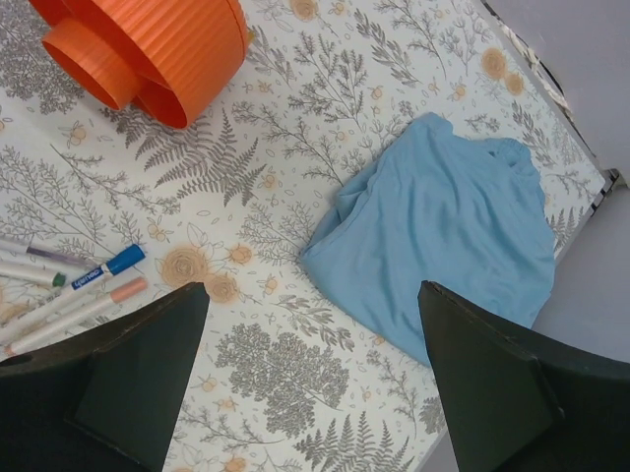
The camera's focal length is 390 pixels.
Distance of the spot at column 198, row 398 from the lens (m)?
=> roughly 0.386 meters
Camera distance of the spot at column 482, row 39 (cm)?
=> roughly 48.4 centimeters
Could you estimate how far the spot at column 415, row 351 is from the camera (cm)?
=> roughly 45.4 centimeters
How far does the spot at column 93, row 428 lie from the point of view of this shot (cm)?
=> roughly 7.5 centimeters
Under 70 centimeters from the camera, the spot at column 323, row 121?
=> yes
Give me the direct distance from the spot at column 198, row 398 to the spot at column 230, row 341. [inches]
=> roughly 2.5 inches
